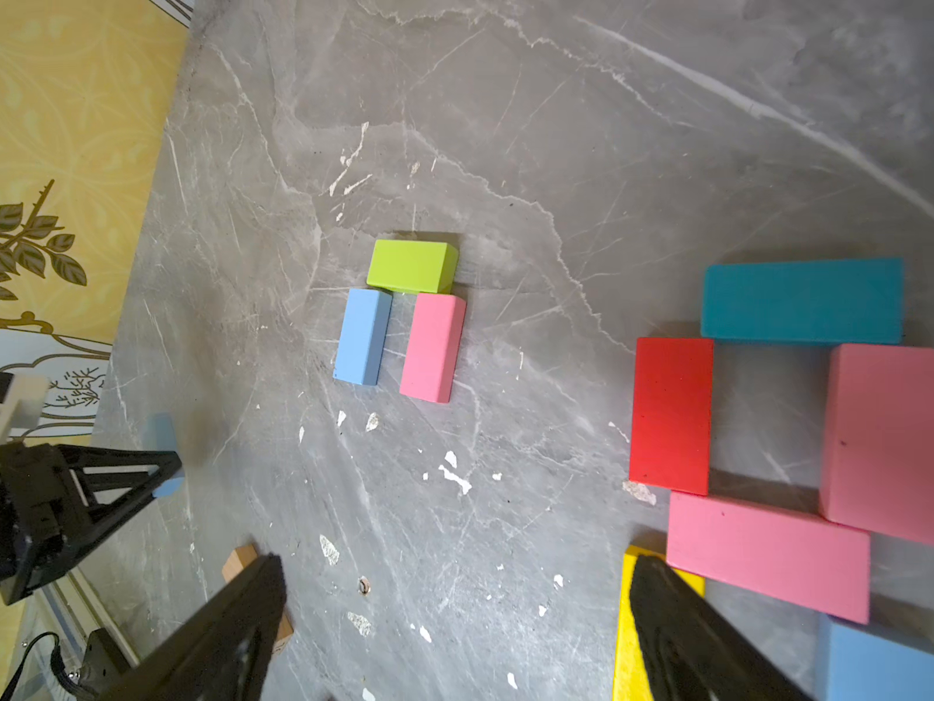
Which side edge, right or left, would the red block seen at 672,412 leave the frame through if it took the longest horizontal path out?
Left
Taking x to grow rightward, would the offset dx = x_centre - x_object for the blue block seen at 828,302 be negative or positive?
Negative
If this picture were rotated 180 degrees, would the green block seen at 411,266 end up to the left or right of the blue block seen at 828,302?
Right
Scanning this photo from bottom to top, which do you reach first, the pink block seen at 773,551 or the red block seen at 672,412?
The pink block
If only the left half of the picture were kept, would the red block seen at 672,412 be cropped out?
Yes
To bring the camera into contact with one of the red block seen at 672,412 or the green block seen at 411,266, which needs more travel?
The green block
